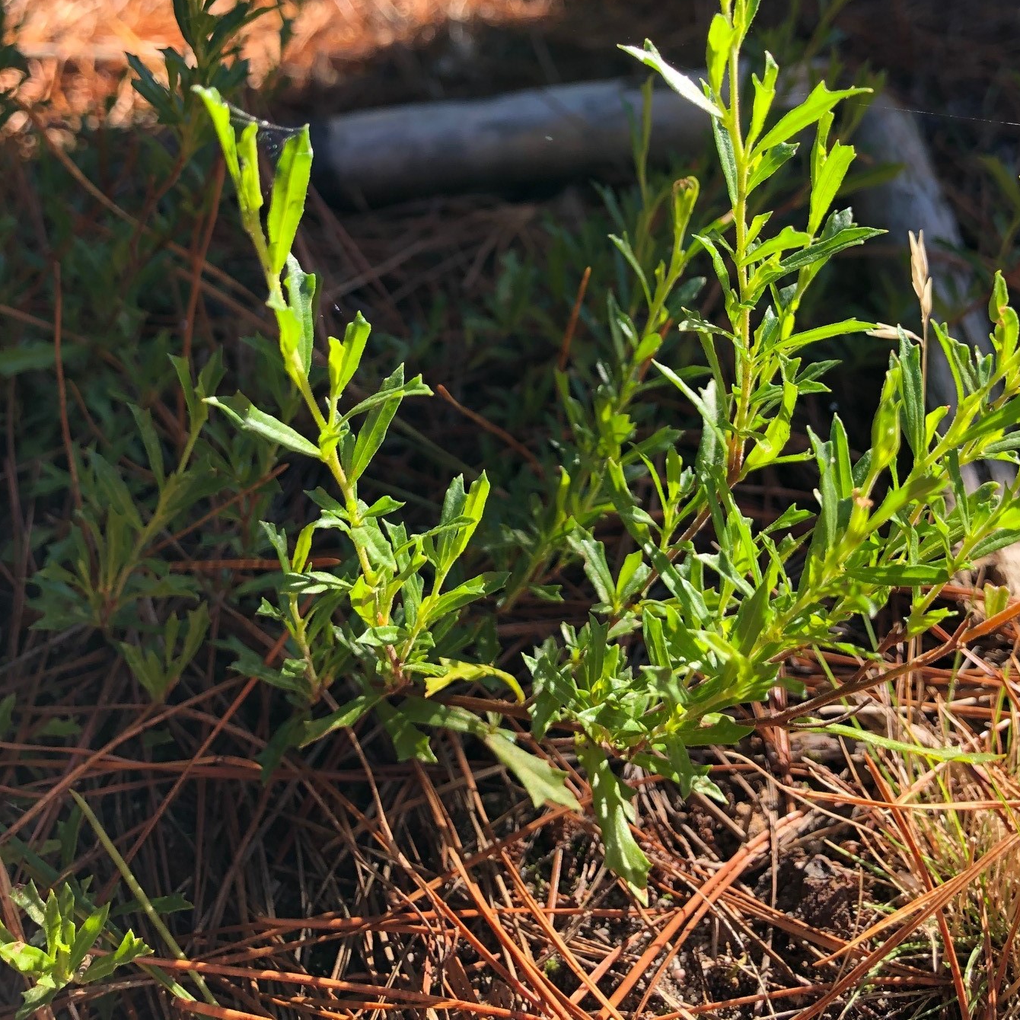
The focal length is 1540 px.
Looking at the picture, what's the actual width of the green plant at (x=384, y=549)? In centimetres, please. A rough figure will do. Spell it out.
Six centimetres.

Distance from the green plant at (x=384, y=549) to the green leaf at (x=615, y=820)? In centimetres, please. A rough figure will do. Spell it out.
Ten centimetres.

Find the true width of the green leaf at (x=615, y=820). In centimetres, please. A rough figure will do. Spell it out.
One centimetre.

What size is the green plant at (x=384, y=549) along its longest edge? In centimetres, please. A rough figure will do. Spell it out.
Eighteen centimetres.

